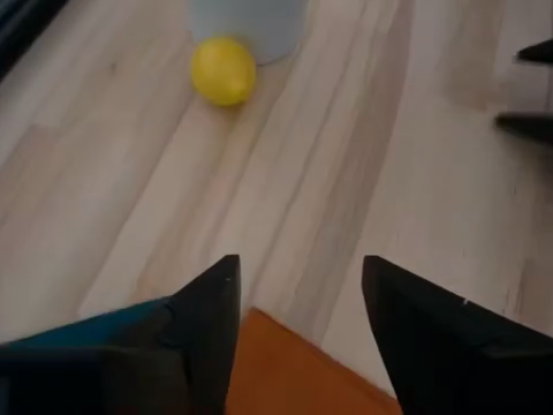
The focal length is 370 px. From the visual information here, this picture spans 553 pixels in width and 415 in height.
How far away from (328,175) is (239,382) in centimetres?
14.4

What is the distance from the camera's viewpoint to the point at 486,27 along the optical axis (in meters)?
0.332

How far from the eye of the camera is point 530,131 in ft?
0.915

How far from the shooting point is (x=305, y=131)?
10.78 inches

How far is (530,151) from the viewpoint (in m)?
0.288

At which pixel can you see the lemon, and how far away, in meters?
[222, 69], 0.248 meters

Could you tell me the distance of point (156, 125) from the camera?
264mm

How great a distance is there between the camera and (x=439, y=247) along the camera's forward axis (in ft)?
0.825

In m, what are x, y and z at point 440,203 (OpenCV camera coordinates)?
(0.115, -0.003, 0.263)

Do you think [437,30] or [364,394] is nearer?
[364,394]

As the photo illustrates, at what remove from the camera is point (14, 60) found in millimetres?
269

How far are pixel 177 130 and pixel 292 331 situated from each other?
156 mm

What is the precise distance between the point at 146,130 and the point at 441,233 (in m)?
0.216

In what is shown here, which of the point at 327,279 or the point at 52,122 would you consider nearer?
the point at 327,279

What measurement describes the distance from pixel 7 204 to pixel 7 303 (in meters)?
0.063

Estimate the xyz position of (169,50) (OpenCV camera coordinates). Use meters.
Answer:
(-0.083, -0.122, 0.289)

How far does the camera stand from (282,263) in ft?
0.776

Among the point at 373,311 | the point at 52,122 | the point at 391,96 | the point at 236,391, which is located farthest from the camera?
the point at 391,96
